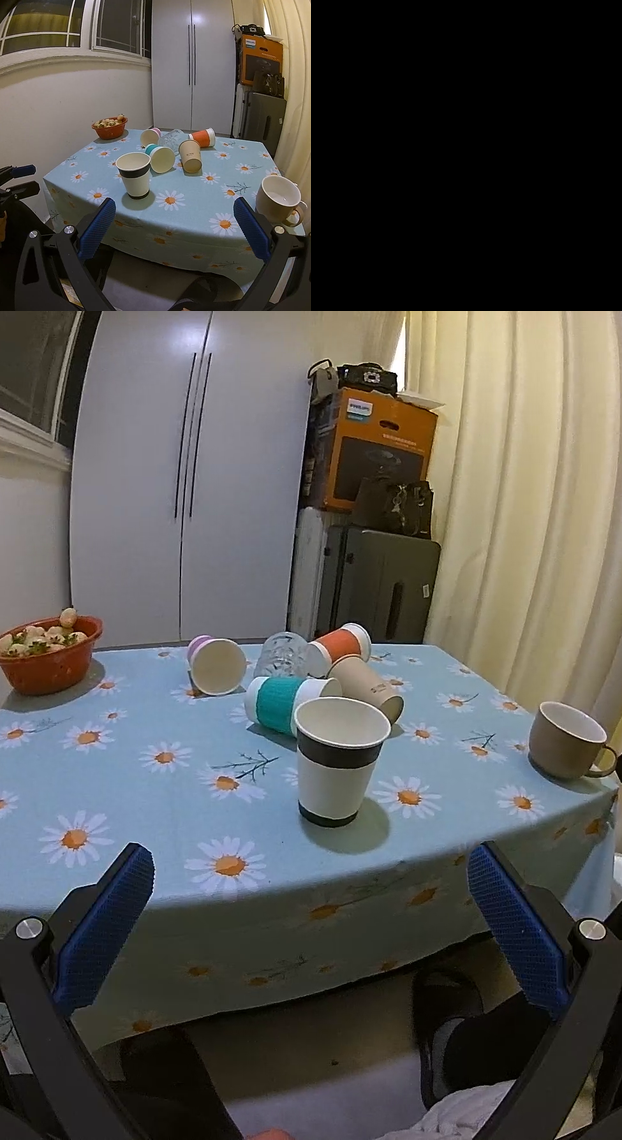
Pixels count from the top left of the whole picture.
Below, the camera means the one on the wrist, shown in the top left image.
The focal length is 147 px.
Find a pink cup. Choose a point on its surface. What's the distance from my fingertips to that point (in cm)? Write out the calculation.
Where the fingertips would meet: at (174, 199), depth ≈ 12.9 cm
Pink cup: at (150, 136), depth ≈ 54.0 cm
Forward = object depth - fingertip depth = 54.0 - 12.9 = 41.1 cm
Right of the fingertips ≈ -8.9 cm
Down from the fingertips ≈ -11.9 cm
Total distance = √(forward² + right² + down²) = √(41.1² + (-8.9)² + (-11.9)²) = 43.7 cm
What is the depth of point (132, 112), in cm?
143.5
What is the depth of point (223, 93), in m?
1.504
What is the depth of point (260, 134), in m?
1.126
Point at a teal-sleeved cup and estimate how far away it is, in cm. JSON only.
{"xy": [159, 156], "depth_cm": 39.7}
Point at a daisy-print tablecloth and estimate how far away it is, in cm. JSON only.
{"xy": [194, 191], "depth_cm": 34.9}
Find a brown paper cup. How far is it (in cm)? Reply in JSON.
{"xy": [190, 156], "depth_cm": 39.8}
